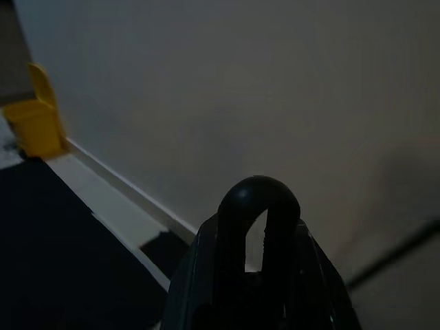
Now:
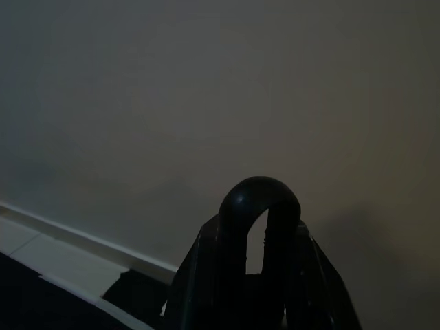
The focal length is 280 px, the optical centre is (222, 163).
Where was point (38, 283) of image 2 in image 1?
[90, 220]
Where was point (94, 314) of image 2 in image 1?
[130, 260]
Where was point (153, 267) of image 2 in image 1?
[190, 234]
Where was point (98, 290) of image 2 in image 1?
[137, 240]
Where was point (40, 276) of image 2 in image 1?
[92, 214]
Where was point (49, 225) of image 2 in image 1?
[108, 172]
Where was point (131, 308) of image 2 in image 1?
[162, 265]
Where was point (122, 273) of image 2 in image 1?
[161, 232]
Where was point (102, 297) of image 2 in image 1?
[140, 248]
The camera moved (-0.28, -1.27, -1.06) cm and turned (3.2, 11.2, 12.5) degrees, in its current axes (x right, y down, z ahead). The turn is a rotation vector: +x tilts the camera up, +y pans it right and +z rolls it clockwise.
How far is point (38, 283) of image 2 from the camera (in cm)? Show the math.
In image 1: (90, 220)
Lens distortion: small
Corrected for the turn = (90, 220) rotated by (-3.2, -11.2, -12.5) degrees = (33, 282)
Disparity in x = 33 − 38 = -5 px, too small to triangulate
Estimated depth ≈ 96.4 cm
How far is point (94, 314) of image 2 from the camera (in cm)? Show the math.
In image 1: (130, 260)
Lens distortion: small
Corrected for the turn = (130, 260) rotated by (-3.2, -11.2, -12.5) degrees = (90, 313)
Disparity in x = 90 − 94 = -4 px, too small to triangulate
Estimated depth ≈ 85.1 cm
